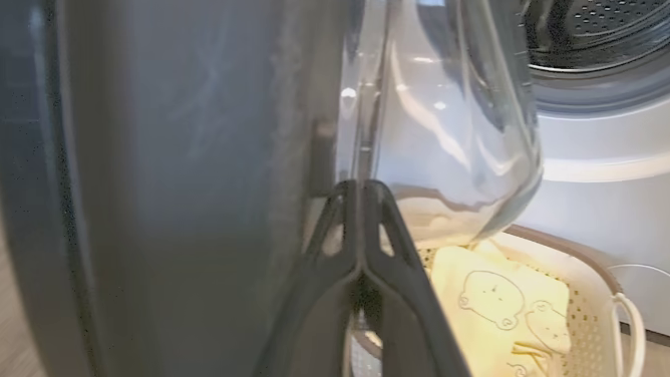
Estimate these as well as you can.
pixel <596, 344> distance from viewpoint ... 21 inches
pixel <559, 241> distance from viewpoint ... 24 inches
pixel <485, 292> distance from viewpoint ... 23 inches
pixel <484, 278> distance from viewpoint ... 23 inches
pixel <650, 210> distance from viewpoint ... 21 inches
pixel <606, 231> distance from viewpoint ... 22 inches
